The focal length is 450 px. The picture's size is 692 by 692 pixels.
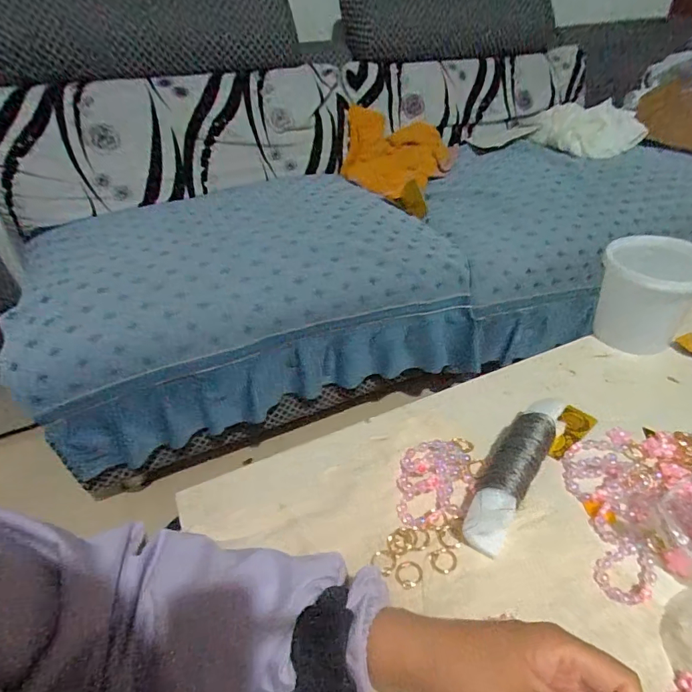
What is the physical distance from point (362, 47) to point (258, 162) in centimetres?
46.6

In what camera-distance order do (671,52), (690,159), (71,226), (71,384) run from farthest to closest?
(671,52), (690,159), (71,226), (71,384)

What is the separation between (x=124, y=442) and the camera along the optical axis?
964mm

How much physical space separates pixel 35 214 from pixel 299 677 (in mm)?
1273

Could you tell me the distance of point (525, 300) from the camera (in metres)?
1.08

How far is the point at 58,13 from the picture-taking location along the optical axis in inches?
50.53

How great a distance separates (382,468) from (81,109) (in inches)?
47.84

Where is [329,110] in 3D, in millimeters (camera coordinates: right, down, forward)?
(-28, -640, 1385)

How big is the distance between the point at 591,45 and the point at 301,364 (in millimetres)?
1593

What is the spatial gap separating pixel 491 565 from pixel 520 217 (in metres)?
1.00

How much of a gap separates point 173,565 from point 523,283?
981mm

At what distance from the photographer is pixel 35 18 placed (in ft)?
4.17

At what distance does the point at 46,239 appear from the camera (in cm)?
123.4

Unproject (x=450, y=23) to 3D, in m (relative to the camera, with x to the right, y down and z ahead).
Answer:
(0.338, -0.973, 1.507)

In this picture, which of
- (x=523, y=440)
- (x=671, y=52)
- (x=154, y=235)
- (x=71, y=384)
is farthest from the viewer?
(x=671, y=52)

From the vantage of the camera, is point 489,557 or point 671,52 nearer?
point 489,557

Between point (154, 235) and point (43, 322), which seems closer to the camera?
point (43, 322)

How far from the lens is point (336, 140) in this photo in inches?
57.79

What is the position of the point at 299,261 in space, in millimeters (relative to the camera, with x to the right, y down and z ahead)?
(-87, -164, 988)

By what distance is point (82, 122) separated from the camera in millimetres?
1267

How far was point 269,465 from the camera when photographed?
478 millimetres

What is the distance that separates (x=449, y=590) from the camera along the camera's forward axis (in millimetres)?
341

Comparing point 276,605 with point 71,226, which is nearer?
point 276,605
